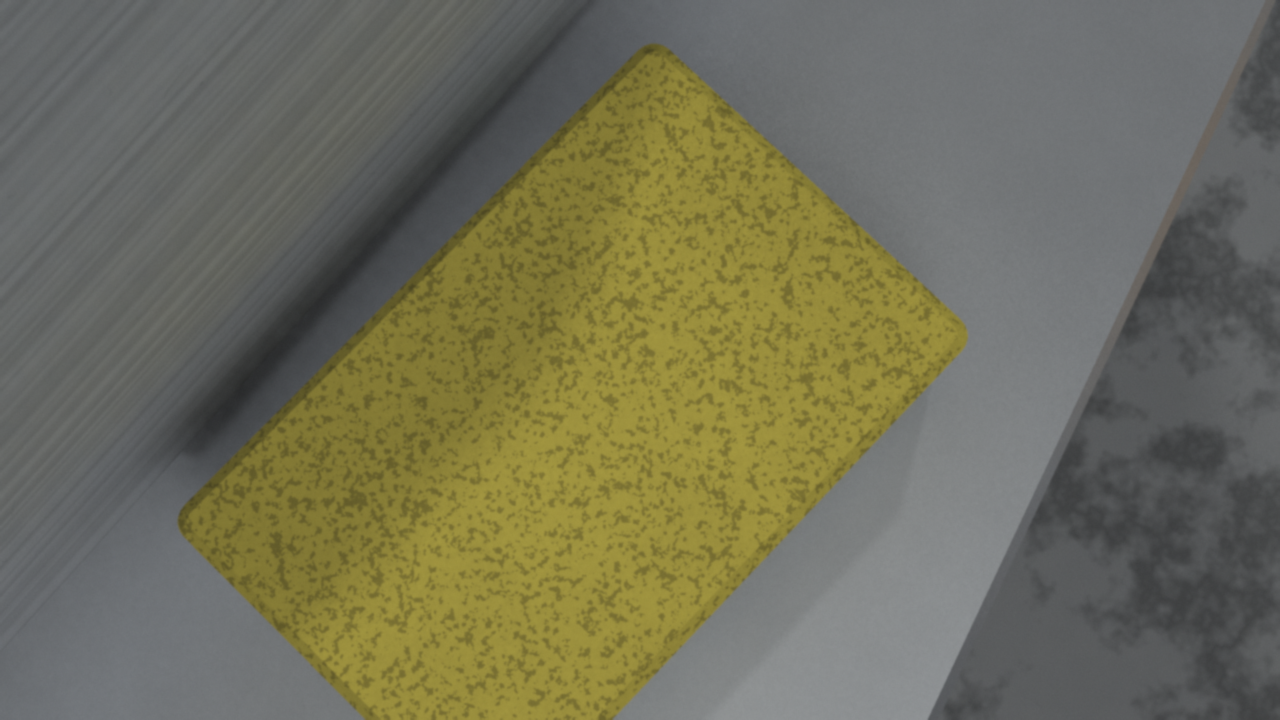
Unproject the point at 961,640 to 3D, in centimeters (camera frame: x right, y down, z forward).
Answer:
(5.5, 4.8, 30.1)

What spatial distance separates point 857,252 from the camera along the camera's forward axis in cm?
27.8

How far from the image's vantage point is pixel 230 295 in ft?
0.878

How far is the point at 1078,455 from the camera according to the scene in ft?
3.145

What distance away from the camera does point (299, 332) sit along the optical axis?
309mm

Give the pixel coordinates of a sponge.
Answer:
(576, 419)

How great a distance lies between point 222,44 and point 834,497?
0.471 ft

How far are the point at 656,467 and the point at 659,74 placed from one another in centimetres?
6.3

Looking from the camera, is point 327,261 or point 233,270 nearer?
point 233,270

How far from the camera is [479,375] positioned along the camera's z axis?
10.83 inches

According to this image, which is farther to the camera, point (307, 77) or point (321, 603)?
point (321, 603)

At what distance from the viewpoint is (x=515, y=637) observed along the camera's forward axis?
269mm

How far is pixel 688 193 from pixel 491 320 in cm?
3.7

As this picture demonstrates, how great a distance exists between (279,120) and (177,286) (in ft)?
0.099

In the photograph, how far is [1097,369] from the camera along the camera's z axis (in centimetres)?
30.8

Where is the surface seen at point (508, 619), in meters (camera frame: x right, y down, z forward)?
(-0.020, 0.040, 0.270)

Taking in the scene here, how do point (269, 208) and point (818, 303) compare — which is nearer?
point (269, 208)

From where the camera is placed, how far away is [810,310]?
0.276m
